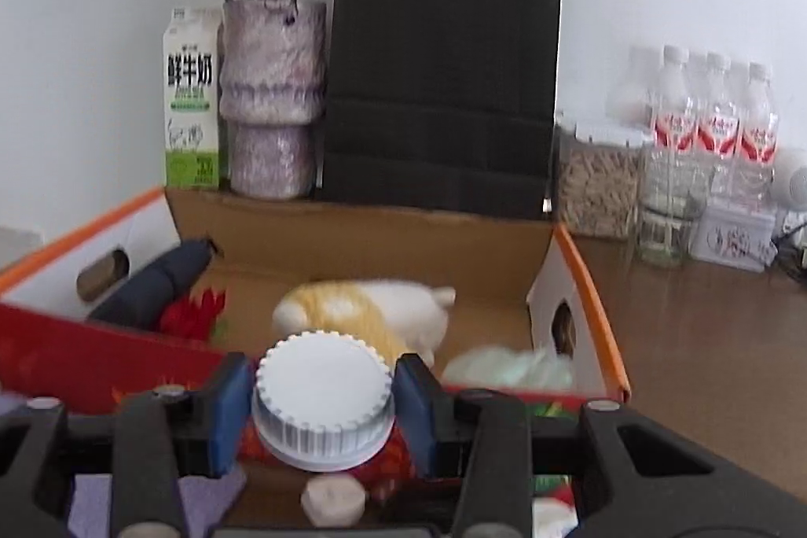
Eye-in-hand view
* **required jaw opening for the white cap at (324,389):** 0.03 m.
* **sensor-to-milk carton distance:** 0.69 m.
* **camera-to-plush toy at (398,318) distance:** 0.34 m.
